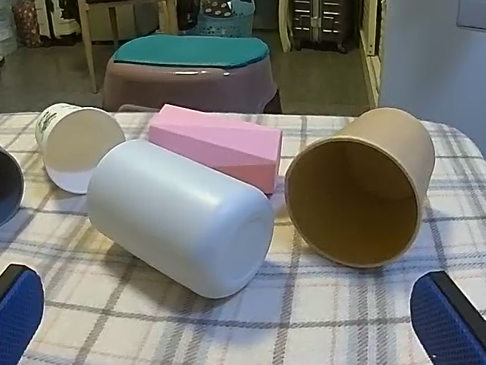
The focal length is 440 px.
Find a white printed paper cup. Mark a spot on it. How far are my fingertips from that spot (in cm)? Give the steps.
Where the fingertips would meet: at (232, 264), depth ≈ 12.9 cm
White printed paper cup: at (79, 146), depth ≈ 34.9 cm
Forward = object depth - fingertip depth = 34.9 - 12.9 = 22.0 cm
Right of the fingertips ≈ -12.3 cm
Down from the fingertips ≈ -3.3 cm
Straight-line distance = √(forward² + right² + down²) = √(22.0² + (-12.3)² + (-3.3)²) = 25.4 cm
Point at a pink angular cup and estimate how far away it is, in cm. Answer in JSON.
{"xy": [222, 146], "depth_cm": 32.1}
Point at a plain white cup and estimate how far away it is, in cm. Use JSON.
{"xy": [183, 218], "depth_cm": 23.0}
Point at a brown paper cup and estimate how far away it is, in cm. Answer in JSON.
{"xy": [362, 185], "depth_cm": 31.9}
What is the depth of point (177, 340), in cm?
22.6
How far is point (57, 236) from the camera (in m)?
0.31
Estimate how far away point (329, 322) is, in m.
0.23
